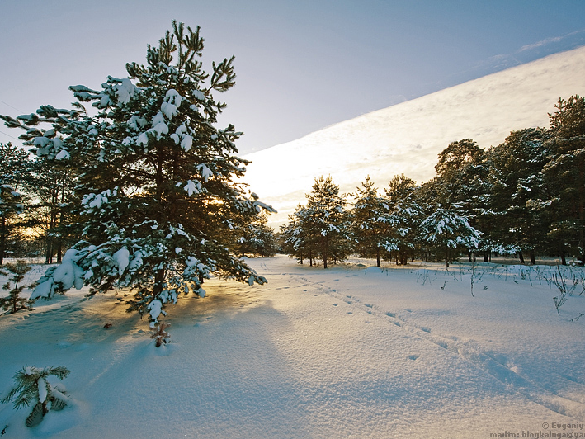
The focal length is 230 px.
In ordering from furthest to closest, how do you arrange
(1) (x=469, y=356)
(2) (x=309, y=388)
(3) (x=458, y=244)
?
1. (3) (x=458, y=244)
2. (1) (x=469, y=356)
3. (2) (x=309, y=388)

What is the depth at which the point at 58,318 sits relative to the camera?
5.25 meters

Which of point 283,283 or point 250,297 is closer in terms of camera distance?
point 250,297

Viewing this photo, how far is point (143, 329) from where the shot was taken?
467cm

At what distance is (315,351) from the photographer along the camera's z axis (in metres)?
3.44

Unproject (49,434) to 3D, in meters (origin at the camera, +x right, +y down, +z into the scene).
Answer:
(-2.15, 1.90, 1.99)

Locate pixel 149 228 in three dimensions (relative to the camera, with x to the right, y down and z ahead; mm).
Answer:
(-3189, 215, 5087)

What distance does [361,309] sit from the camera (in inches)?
217

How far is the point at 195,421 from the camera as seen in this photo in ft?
7.07

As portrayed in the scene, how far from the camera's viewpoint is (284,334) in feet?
13.6

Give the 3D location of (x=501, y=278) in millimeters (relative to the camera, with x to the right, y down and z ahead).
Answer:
(8365, 2377, 9632)

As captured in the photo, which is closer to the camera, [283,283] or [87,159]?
[87,159]

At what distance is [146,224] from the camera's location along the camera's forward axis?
5.15 m

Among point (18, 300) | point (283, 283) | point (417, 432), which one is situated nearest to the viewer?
point (417, 432)

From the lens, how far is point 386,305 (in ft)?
18.8

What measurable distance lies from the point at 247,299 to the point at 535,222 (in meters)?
25.0

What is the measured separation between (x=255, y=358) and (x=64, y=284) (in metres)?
3.16

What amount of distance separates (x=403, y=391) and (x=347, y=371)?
0.63m

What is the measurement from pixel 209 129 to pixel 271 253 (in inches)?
1374

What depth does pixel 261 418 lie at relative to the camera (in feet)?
7.10

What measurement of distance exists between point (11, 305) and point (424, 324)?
9388 mm

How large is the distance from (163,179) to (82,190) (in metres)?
1.71

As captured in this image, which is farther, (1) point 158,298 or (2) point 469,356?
(1) point 158,298
